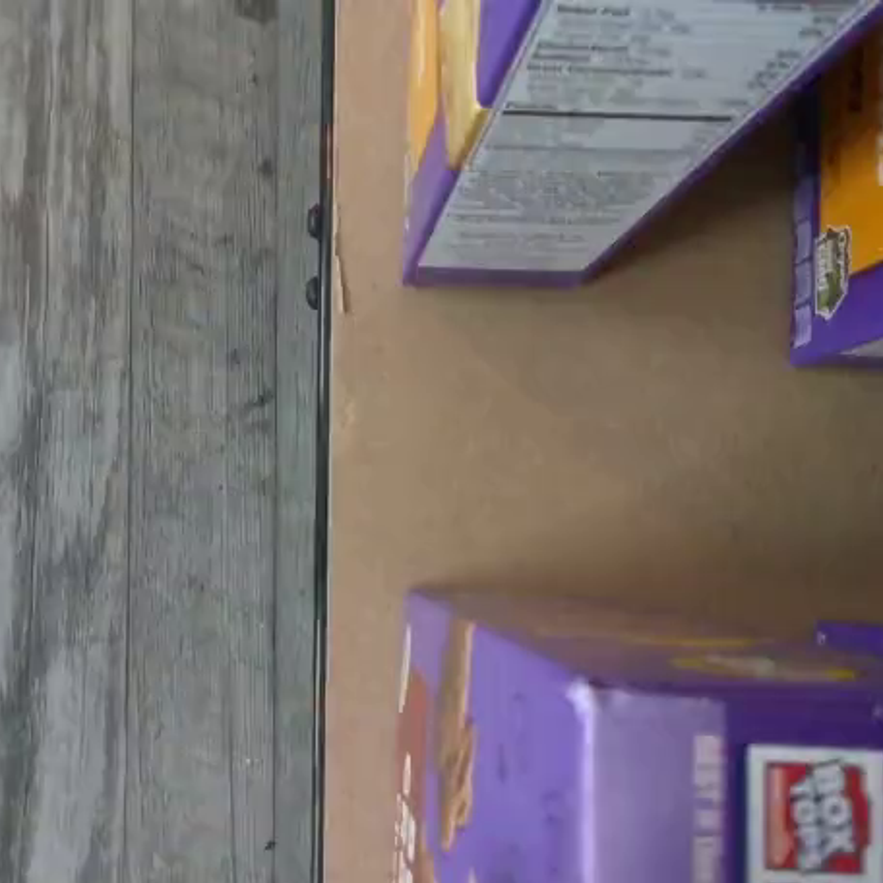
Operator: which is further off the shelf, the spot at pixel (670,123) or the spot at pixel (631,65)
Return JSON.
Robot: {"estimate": "spot at pixel (631,65)"}
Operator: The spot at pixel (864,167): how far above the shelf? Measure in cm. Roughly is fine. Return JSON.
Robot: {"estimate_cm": 4}
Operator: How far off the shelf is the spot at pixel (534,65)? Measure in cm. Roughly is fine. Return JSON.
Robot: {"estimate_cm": 15}
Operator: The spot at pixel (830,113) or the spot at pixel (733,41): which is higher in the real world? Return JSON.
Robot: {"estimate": "spot at pixel (733,41)"}
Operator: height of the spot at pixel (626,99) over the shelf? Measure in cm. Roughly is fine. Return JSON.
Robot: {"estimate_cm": 14}
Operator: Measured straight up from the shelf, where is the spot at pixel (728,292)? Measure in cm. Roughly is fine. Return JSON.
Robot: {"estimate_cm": 0}
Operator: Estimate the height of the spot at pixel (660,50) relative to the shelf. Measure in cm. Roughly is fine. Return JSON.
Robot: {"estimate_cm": 15}
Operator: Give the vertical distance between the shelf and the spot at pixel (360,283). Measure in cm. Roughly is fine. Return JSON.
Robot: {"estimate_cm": 0}
